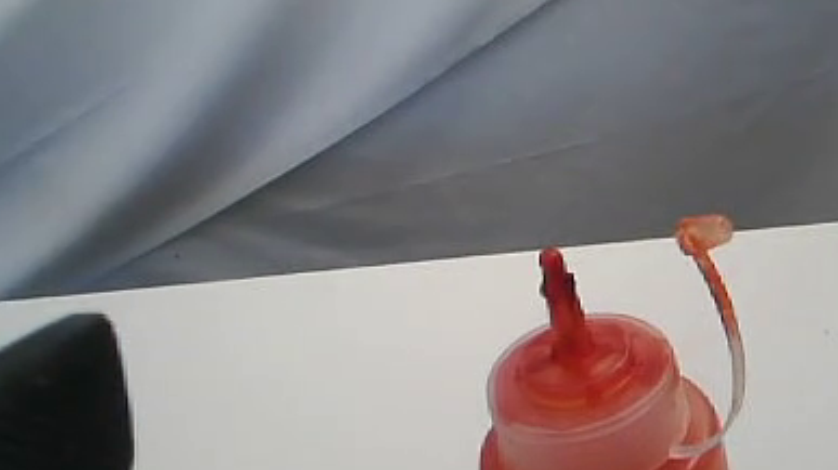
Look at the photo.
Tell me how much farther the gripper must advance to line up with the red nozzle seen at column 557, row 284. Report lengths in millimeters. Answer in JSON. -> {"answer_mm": 156}
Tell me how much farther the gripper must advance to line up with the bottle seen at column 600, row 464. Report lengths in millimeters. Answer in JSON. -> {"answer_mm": 132}
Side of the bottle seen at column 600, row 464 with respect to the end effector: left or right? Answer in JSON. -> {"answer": "right"}
